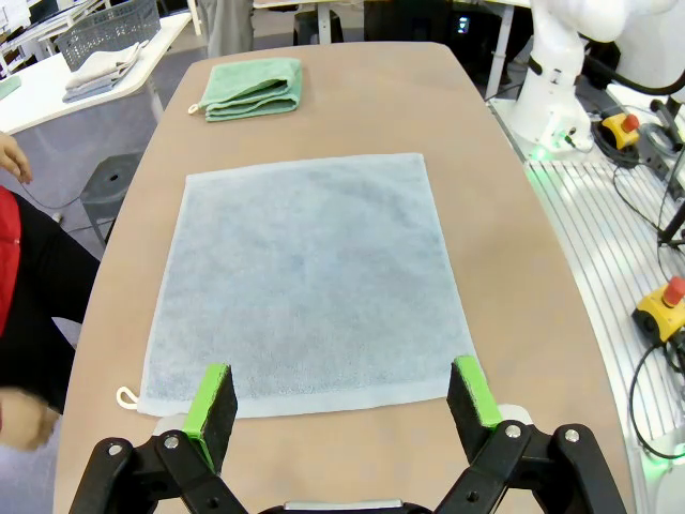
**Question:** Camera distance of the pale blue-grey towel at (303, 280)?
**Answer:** Approximately 42.5 centimeters.

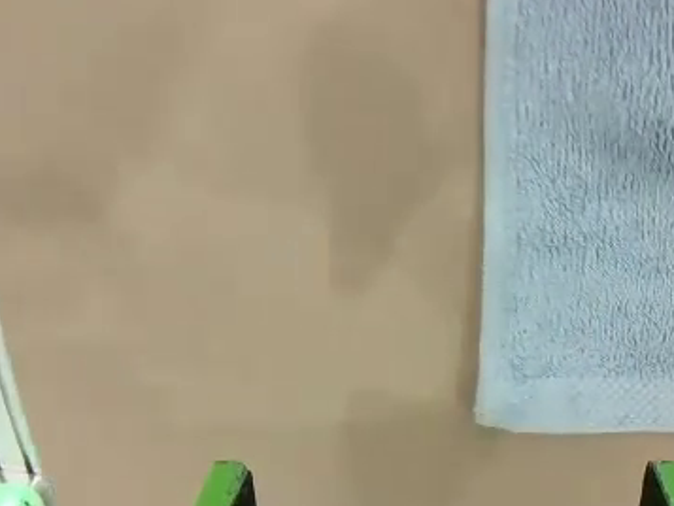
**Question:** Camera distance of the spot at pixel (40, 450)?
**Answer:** Approximately 22.0 centimeters.

